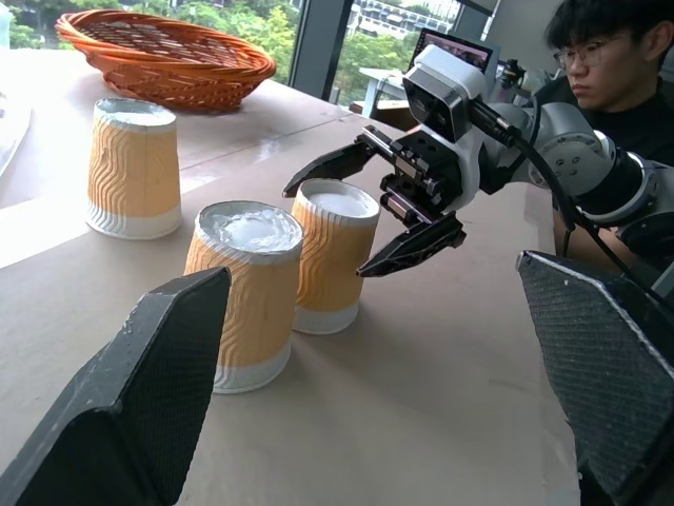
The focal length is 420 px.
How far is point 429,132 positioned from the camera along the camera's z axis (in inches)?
10.75

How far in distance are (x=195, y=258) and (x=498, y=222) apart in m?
0.415

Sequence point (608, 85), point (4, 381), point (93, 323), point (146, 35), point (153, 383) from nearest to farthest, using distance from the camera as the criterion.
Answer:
point (153, 383), point (4, 381), point (93, 323), point (146, 35), point (608, 85)

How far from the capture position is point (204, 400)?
81 millimetres

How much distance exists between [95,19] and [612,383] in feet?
2.215

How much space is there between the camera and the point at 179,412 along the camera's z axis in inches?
2.78

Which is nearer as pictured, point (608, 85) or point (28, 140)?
point (28, 140)

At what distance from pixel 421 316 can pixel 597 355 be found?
9.66 inches

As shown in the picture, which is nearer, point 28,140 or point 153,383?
point 153,383

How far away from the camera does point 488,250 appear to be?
0.439 metres

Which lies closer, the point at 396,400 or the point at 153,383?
the point at 153,383

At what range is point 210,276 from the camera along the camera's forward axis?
0.301ft

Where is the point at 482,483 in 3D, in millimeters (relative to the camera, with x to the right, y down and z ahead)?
(75, 118, 214)

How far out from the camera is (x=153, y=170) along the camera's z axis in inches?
10.96

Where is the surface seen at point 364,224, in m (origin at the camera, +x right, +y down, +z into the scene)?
(0.016, -0.018, 0.243)

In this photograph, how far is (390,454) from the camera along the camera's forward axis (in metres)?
0.213

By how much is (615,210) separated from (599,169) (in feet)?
0.162

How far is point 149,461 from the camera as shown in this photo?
6.2 cm

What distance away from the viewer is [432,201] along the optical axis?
28.0cm

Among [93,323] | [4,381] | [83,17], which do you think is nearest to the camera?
[4,381]

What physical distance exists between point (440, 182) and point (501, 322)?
141 millimetres

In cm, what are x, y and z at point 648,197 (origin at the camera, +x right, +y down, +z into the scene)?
(25.3, -4.7, 33.7)

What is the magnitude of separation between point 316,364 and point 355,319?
0.173 feet
